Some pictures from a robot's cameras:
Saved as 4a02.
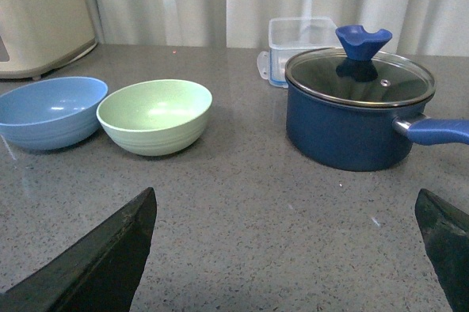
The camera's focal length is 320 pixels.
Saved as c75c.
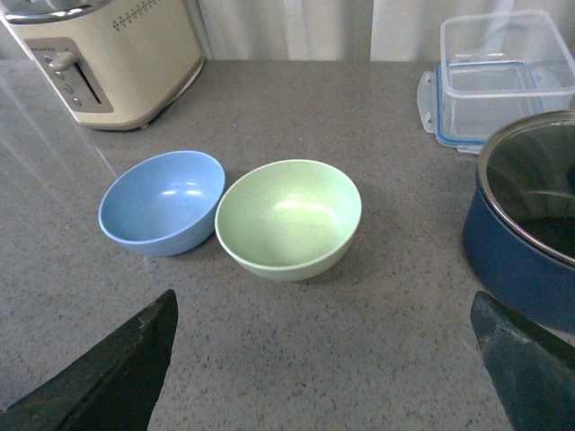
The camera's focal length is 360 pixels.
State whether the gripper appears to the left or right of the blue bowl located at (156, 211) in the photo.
right
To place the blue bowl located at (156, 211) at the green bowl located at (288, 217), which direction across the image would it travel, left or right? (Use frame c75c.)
right
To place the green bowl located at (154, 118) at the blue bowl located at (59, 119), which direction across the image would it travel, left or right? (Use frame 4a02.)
left
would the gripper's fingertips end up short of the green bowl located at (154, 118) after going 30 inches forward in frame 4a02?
no
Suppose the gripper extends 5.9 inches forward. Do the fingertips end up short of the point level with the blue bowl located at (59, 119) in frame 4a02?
yes
